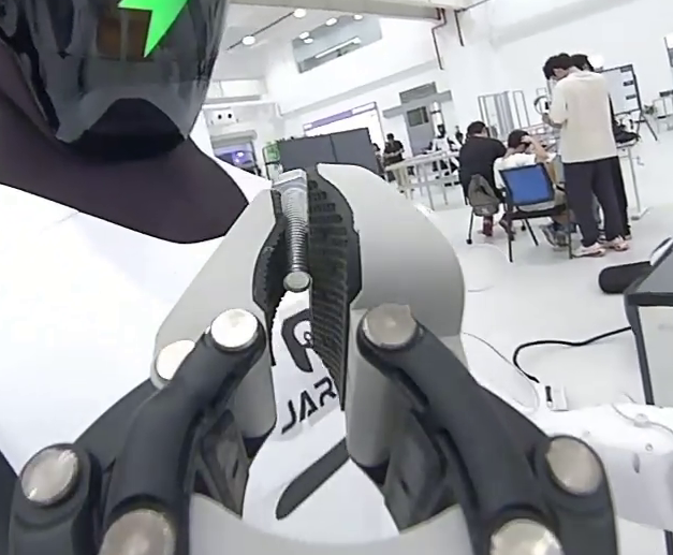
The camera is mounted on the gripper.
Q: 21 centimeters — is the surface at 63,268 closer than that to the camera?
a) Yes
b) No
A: b) No
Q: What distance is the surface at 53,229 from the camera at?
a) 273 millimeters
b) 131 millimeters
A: a) 273 millimeters
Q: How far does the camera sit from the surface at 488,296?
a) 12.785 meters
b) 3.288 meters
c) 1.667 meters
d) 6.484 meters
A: b) 3.288 meters
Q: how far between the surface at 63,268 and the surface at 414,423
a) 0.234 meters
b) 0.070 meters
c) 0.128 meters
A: a) 0.234 meters
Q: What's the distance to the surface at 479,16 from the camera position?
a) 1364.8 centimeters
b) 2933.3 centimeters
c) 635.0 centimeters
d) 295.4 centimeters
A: c) 635.0 centimeters
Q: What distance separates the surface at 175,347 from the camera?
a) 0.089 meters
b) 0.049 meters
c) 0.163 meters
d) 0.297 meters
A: a) 0.089 meters
